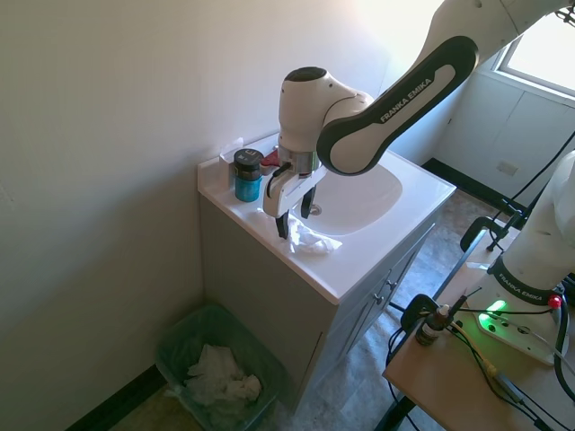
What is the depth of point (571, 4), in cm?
45.6
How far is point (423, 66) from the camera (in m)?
0.47
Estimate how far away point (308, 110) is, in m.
0.60
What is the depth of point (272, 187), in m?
0.65
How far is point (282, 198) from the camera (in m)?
0.67
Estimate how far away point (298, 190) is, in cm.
72.0
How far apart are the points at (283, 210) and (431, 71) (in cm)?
35.1
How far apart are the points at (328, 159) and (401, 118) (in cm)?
12.0
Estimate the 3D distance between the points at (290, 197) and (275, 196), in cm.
5.2
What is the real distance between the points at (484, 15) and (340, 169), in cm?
27.1
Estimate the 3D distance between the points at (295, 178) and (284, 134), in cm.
8.7
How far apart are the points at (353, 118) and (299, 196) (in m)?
0.24
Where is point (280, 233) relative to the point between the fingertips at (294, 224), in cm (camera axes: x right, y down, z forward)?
-3.0, 1.9, -3.3
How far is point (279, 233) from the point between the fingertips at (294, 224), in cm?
5.0
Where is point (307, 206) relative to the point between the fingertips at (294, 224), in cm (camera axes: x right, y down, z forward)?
3.1, -4.1, 0.1
